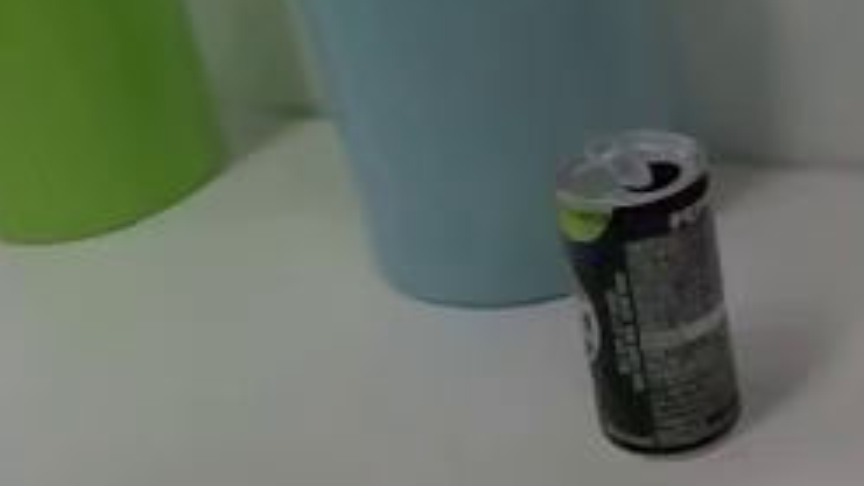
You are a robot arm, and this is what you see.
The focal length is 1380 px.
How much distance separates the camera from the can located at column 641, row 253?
Approximately 44.4 cm
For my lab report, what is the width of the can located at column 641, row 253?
Approximately 4.9 cm
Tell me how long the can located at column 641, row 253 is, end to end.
Approximately 11.0 cm
